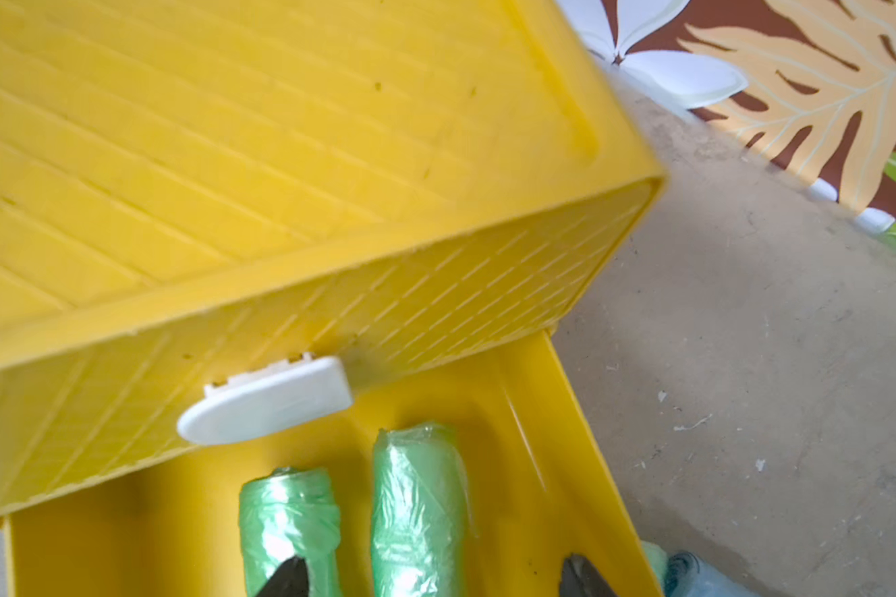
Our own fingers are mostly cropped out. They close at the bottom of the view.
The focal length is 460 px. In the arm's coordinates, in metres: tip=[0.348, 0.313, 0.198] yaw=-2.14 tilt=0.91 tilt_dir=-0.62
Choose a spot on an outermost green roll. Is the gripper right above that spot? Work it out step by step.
Outermost green roll: at (418, 506)
Where the gripper would land: (419, 571)
Gap right in the image ≈ -0.001 m
Gap up in the image ≈ 0.020 m
Image right, in the arm's axes = (cos(yaw), sin(yaw)) = (cos(-2.14), sin(-2.14)) = (-0.539, -0.842)
Image up, in the arm's axes = (-sin(yaw), cos(yaw)) = (0.842, -0.539)
Move = gap right · image right + gap up · image up = -0.001 · (-0.539, -0.842) + 0.020 · (0.842, -0.539) = (0.017, -0.010) m
Target = tip + move = (0.348, 0.313) + (0.017, -0.010) = (0.365, 0.303) m
Distance to move = √(0.017² + (-0.010)²) = 0.01972 m
Lined up (within 0.02 m)? 0.01972 < 0.02, so yes
